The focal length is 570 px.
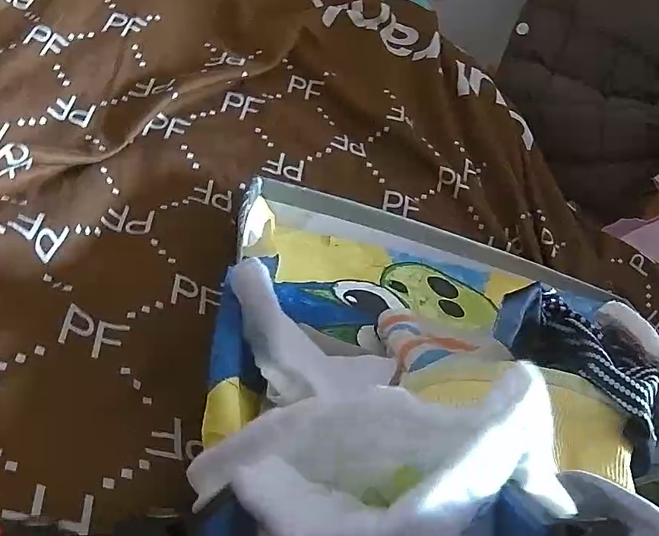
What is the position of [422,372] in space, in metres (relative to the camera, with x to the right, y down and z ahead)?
(0.037, 0.041, 0.220)

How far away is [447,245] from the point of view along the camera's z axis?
1.428 feet

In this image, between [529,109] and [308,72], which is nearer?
[308,72]

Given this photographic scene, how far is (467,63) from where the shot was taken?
63.6 centimetres

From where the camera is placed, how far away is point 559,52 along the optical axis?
2.502ft

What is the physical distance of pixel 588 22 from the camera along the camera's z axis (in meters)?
0.73

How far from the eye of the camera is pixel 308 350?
0.753ft

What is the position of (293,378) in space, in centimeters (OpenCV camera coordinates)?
(-1.4, 4.1, 21.1)

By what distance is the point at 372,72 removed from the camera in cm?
53.7

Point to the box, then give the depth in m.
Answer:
(407, 227), 0.425 m

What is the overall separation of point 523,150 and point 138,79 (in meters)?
0.39

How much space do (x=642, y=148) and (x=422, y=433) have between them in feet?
2.23

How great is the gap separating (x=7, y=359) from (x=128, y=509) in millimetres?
82

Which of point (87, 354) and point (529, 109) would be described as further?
point (529, 109)

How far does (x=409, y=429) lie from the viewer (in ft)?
0.46

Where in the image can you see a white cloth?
(369, 470)

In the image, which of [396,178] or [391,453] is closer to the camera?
[391,453]

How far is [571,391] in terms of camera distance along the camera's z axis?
0.21 meters

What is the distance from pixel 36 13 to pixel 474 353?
0.41 meters
